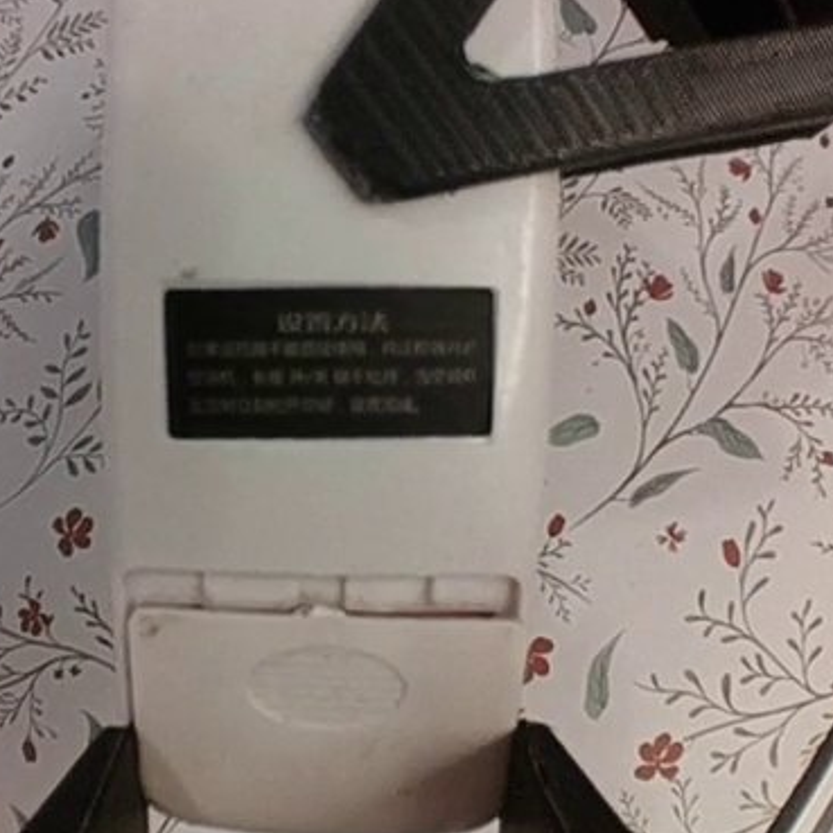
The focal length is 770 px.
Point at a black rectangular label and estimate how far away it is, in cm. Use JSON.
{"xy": [310, 362], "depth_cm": 8.3}
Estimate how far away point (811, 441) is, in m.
0.265
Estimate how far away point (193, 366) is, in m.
0.083
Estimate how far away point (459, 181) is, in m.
0.077
